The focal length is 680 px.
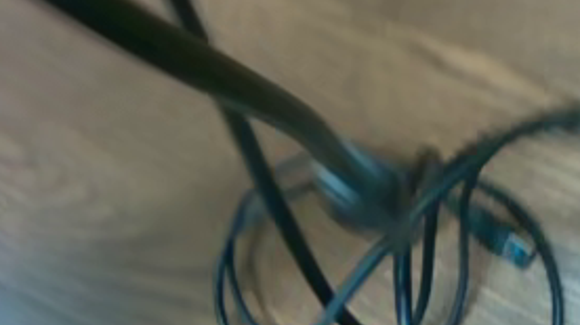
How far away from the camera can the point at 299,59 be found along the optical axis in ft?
1.315

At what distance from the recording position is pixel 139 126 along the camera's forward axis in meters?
0.448

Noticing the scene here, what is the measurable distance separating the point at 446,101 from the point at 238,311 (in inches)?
6.07

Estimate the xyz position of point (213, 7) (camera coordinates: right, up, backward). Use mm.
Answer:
(-45, 96, -452)

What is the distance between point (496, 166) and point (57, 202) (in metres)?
0.286

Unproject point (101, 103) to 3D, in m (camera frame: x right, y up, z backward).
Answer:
(-0.119, 0.037, -0.473)

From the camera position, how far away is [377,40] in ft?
1.239

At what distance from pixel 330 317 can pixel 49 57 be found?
0.984 ft

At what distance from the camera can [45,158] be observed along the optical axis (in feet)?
1.586

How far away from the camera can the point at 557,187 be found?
11.70 inches

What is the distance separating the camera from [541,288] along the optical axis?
0.936 ft

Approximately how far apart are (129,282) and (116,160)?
0.081 m

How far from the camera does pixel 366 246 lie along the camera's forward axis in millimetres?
338

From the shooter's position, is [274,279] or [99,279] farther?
[99,279]

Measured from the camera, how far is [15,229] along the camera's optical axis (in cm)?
47.4

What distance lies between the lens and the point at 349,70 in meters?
0.380

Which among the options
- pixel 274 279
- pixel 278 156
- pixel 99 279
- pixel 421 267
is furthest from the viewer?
pixel 99 279

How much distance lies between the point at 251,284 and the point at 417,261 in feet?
0.308

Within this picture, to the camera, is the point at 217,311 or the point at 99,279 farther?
the point at 99,279

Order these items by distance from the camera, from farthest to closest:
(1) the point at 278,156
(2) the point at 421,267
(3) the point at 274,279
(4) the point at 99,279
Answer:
(4) the point at 99,279
(1) the point at 278,156
(3) the point at 274,279
(2) the point at 421,267

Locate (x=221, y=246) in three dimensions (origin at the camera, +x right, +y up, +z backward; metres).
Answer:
(-0.036, -0.047, -0.384)
